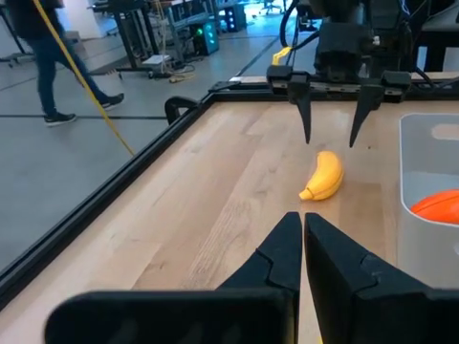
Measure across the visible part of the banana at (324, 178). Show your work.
True size ≈ 3.6 cm
Edges: (313, 173), (340, 186)
Size in pixels = √((340 - 313)² + (186 - 173)²) = 30 px
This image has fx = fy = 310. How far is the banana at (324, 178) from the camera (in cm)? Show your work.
Distance = focal length · true size / size in pixels = 310 · 3.6 / 30 = 37.2 cm
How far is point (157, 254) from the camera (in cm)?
32.9
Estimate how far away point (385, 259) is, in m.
0.293
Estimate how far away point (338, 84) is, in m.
0.403
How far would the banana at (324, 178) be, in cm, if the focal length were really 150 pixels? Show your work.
Distance = focal length · true size / size in pixels = 150 · 3.6 / 30 = 18.0 cm
